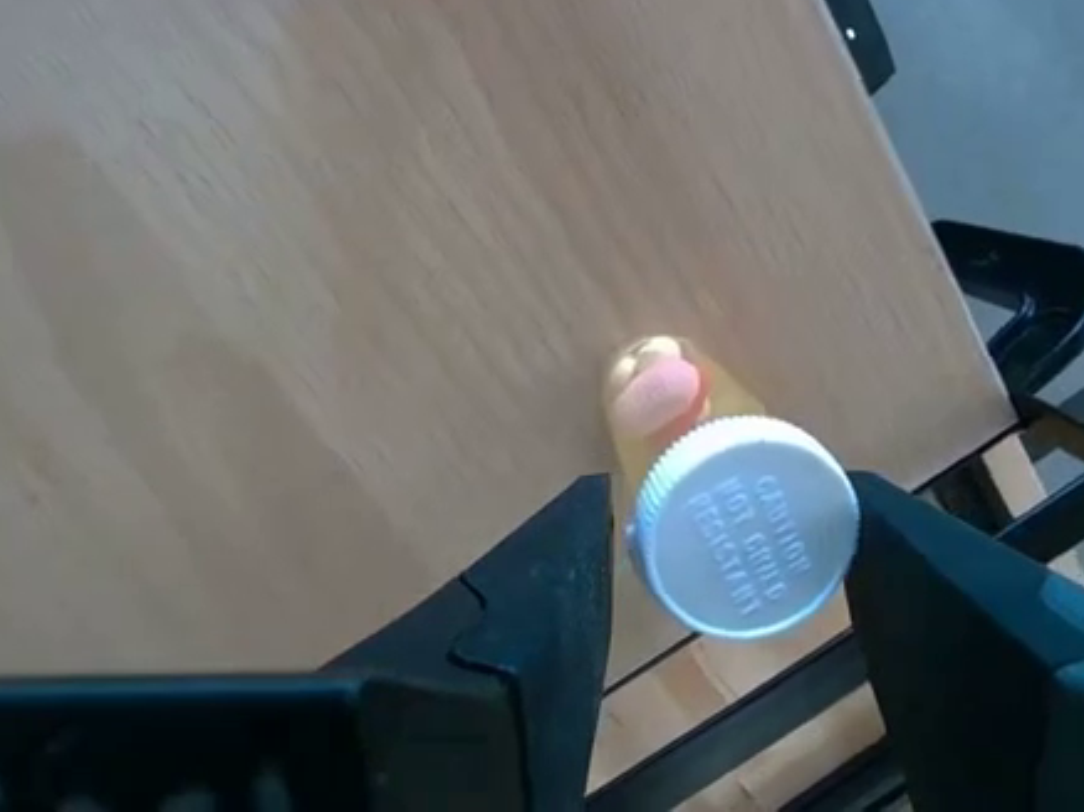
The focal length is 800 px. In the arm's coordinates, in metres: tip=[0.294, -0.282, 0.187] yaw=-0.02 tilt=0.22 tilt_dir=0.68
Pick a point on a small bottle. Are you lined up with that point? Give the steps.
Small bottle: pixel (736, 503)
Where the gripper would land: (740, 502)
Offset right in the picture ~ -0.006 m
Offset up in the picture ~ 0.008 m
Picture right, in the arm's axes = (cos(yaw), sin(yaw)) = (cos(-0.02), sin(-0.02)) = (1.000, -0.020)
Picture up, in the arm's axes = (-sin(yaw), cos(yaw)) = (0.020, 1.000)
Move = offset right * picture right + offset up * picture up = -0.006 * (1.000, -0.020) + 0.008 * (0.020, 1.000) = (-0.006, 0.008) m
Target = tip + move = (0.294, -0.282) + (-0.006, 0.008) = (0.288, -0.274) m
Distance to move = sqrt((-0.006)**2 + 0.008**2) = 0.010 m
Lined up (within 0.02 m)? 0.010 < 0.02, so yes
